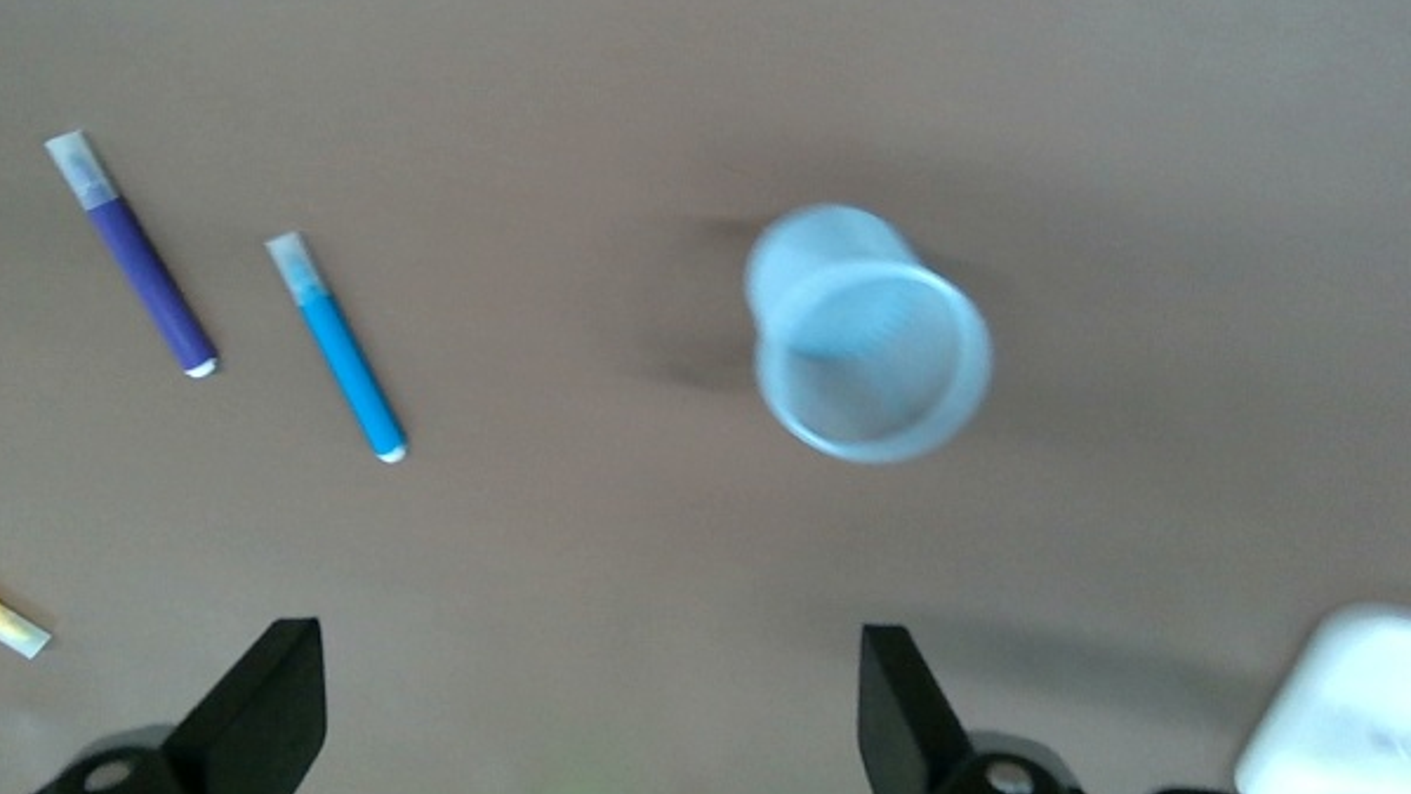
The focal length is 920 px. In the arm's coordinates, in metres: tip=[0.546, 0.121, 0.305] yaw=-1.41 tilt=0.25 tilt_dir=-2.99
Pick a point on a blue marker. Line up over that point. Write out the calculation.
Blue marker: at (335, 347)
Where the gripper would land: (635, 215)
Error right in the image ≈ -0.155 m
Error up in the image ≈ -0.066 m
Image right, in the arm's axes = (cos(yaw), sin(yaw)) = (cos(-1.41), sin(-1.41)) = (0.160, -0.987)
Image up, in the arm's axes = (-sin(yaw), cos(yaw)) = (0.987, 0.160)
Move = error right × image right + error up × image up = -0.155 × (0.160, -0.987) + (-0.066) × (0.987, 0.160) = (-0.090, 0.142) m
Target = tip + move = (0.546, 0.121) + (-0.090, 0.142) = (0.456, 0.263) m
Distance to move = √((-0.090)² + 0.142²) = 0.168 m
Already lined up (within 0.02 m)? 0.168 ≥ 0.02, so no
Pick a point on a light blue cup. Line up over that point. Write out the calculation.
Light blue cup: at (868, 338)
Where the gripper would land: (635, 215)
Error right in the image ≈ 0.117 m
Error up in the image ≈ -0.062 m
Image right, in the arm's axes = (cos(yaw), sin(yaw)) = (cos(-1.41), sin(-1.41)) = (0.160, -0.987)
Image up, in the arm's axes = (-sin(yaw), cos(yaw)) = (0.987, 0.160)
Move = error right × image right + error up × image up = 0.117 × (0.160, -0.987) + (-0.062) × (0.987, 0.160) = (-0.042, -0.125) m
Target = tip + move = (0.546, 0.121) + (-0.042, -0.125) = (0.504, -0.004) m
Distance to move = √((-0.042)² + (-0.125)²) = 0.132 m
Already lined up (within 0.02 m)? 0.132 ≥ 0.02, so no
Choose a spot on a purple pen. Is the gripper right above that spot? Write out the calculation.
Purple pen: at (135, 253)
Where the gripper would land: (635, 215)
Error right in the image ≈ -0.245 m
Error up in the image ≈ -0.014 m
Image right, in the arm's axes = (cos(yaw), sin(yaw)) = (cos(-1.41), sin(-1.41)) = (0.160, -0.987)
Image up, in the arm's axes = (-sin(yaw), cos(yaw)) = (0.987, 0.160)
Move = error right × image right + error up × image up = -0.245 × (0.160, -0.987) + (-0.014) × (0.987, 0.160) = (-0.053, 0.240) m
Target = tip + move = (0.546, 0.121) + (-0.053, 0.240) = (0.493, 0.361) m
Distance to move = √((-0.053)² + 0.240²) = 0.246 m
Lined up (within 0.02 m)? 0.246 ≥ 0.02, so no
